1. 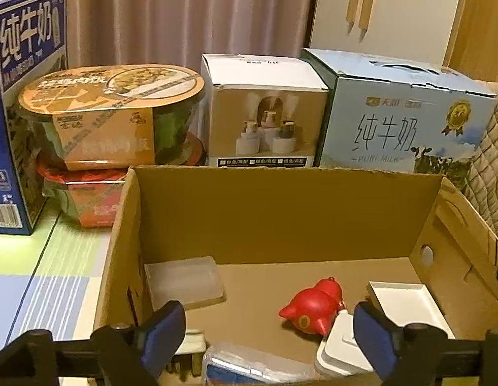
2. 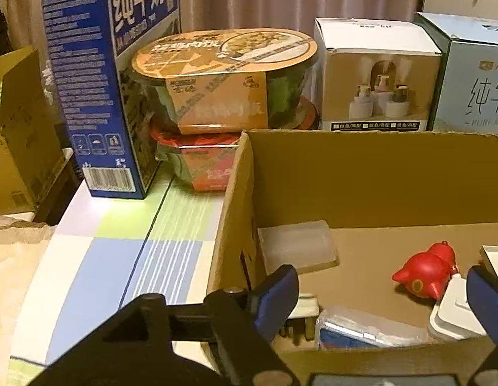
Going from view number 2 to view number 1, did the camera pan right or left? right
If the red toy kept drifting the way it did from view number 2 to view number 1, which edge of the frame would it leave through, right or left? left
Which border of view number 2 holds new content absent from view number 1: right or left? left
